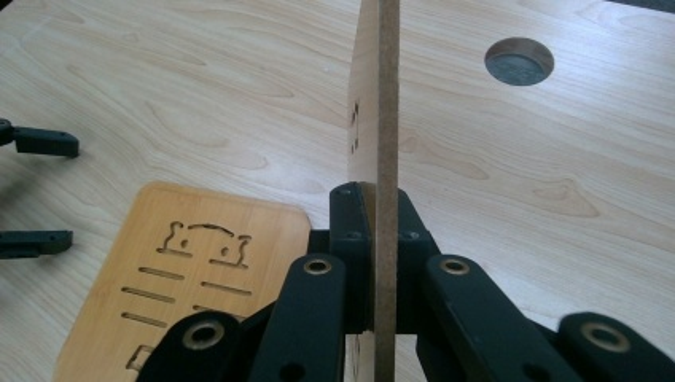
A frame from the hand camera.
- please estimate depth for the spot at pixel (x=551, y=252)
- 0.206 m
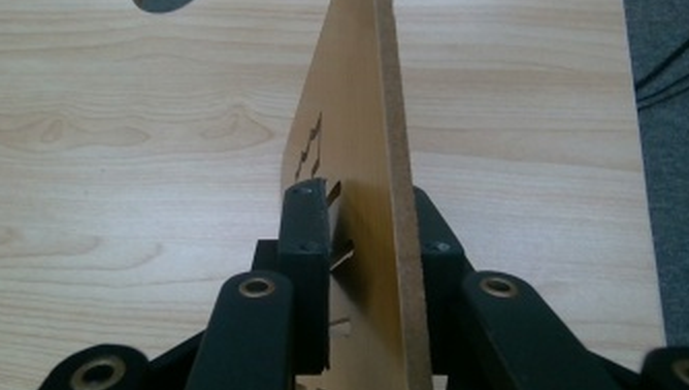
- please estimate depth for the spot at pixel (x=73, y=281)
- 0.207 m
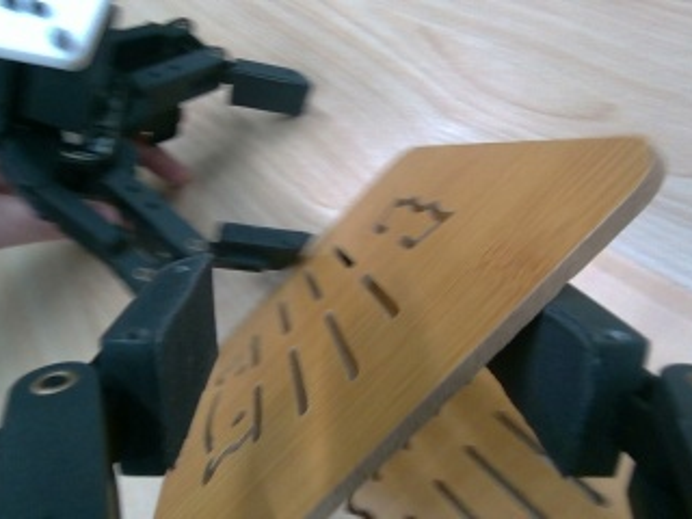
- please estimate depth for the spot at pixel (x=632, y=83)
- 0.182 m
